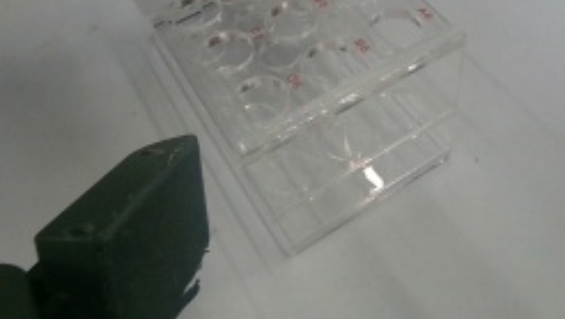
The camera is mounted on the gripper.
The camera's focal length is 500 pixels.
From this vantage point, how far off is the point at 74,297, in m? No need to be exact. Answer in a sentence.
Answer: The range from the camera to the point at 74,297 is 0.07 m.
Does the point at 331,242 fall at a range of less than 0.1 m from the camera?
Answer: No.
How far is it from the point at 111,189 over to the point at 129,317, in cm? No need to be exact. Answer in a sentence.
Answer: From the point at 111,189 to the point at 129,317 it is 2 cm.
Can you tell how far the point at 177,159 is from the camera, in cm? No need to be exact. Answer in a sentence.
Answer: In this image, the depth of the point at 177,159 is roughly 9 cm.
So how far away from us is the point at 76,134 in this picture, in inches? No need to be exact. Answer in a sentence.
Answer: The camera sees the point at 76,134 at a depth of 10 in.
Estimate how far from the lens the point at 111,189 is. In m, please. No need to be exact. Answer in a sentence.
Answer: The point at 111,189 is at a depth of 0.08 m.
